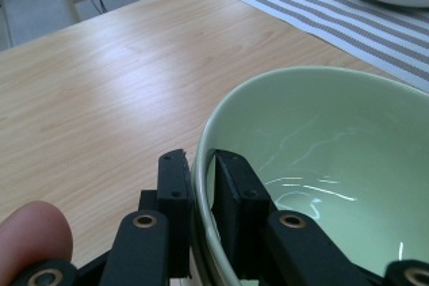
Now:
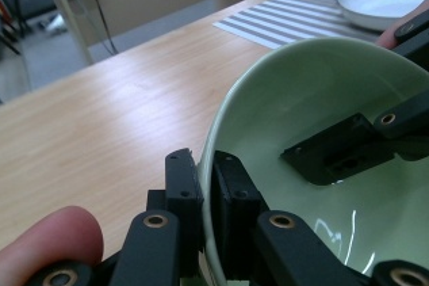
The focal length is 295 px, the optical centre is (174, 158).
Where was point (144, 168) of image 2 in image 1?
[133, 138]
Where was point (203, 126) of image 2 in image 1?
[198, 96]
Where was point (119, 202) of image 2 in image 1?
[106, 173]
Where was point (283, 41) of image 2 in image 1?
[286, 9]
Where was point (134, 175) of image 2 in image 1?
[123, 145]
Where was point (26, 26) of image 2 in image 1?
out of view
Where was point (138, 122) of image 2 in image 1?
[129, 88]
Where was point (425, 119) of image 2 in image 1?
moved
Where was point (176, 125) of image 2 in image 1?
[169, 93]
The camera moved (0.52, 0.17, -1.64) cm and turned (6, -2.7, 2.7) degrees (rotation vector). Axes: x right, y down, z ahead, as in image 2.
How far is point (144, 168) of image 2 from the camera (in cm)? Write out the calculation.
Match in image 1: (133, 138)
Lens distortion: small
With the camera's turn undone = (133, 138) rotated by (-6, 2.7, -2.7) degrees = (147, 171)
Disparity in x = 147 - 144 = 3 px, too small to triangulate
Depth by eye ≈ 30.5 cm
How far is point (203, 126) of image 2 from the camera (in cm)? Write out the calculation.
Match in image 1: (198, 96)
Lens distortion: small
With the camera's turn undone = (198, 96) rotated by (-6, 2.7, -2.7) degrees = (209, 126)
Disparity in x = 209 - 203 = 6 px, too small to triangulate
Depth by eye ≈ 33.3 cm
